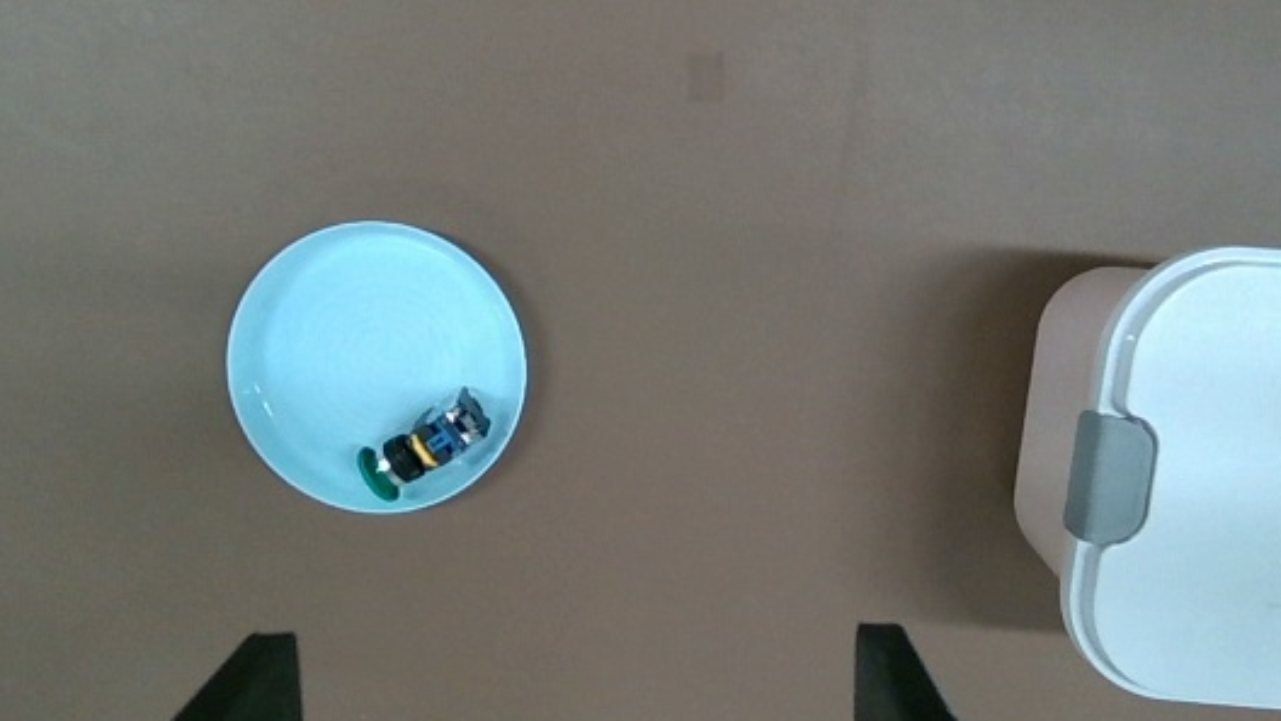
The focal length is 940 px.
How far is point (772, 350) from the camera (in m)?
0.602
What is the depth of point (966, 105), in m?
0.584
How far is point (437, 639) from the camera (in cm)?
62.3
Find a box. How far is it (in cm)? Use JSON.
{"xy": [1243, 477], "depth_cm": 45.5}
